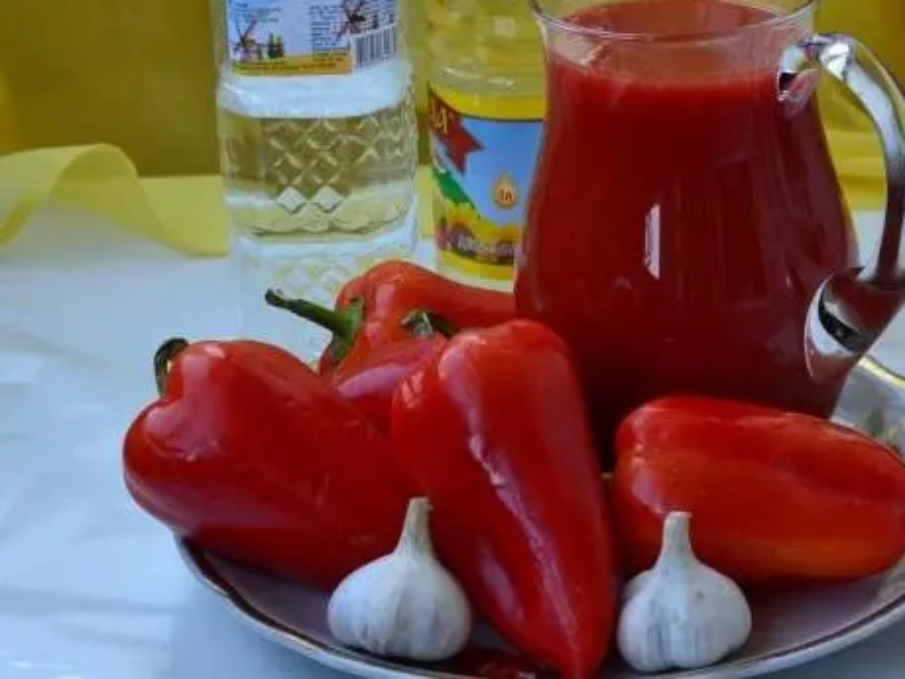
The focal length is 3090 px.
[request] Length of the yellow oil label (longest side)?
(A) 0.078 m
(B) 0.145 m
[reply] (A) 0.078 m
